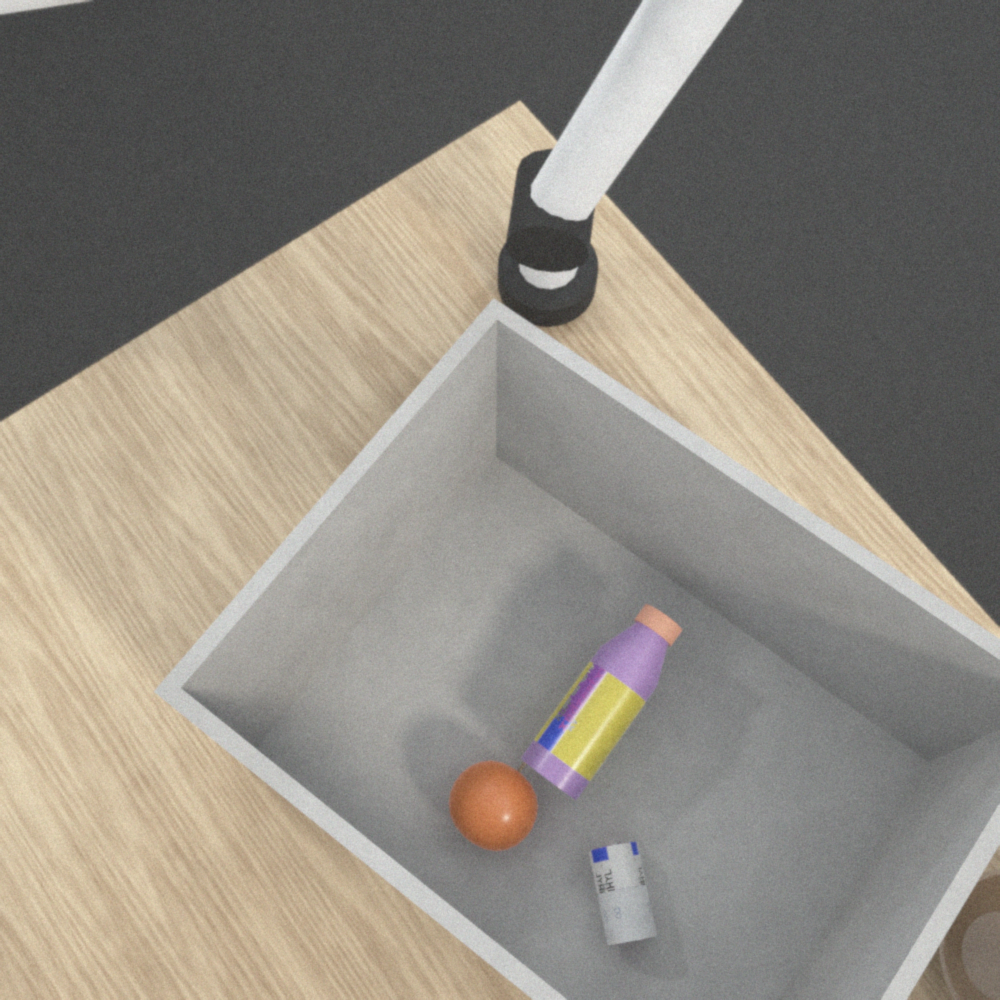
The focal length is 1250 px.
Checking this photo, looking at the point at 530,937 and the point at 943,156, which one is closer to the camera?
the point at 530,937

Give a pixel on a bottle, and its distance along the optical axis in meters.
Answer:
(602, 703), 0.808 meters

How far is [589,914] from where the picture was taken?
2.737 ft

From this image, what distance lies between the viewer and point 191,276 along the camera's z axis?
2.068 meters

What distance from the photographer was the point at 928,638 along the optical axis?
71.1cm

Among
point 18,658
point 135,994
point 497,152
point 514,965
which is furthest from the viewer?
point 497,152

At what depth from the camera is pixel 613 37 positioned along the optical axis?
88.28 inches

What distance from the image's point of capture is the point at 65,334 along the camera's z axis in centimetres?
202.9

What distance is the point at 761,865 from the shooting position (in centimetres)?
84.6

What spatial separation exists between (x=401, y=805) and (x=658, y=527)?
0.260 metres

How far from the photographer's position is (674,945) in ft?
2.716

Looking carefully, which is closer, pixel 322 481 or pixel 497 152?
pixel 322 481

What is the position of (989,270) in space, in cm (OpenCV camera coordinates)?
(81.7, -38.3, 208.0)

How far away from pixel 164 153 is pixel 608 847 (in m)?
1.698

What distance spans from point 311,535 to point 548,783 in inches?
11.02

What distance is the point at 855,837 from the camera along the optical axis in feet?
2.797

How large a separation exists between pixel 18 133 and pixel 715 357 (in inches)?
64.51

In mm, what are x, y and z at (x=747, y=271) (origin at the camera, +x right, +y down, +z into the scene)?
(413, -381, 2077)
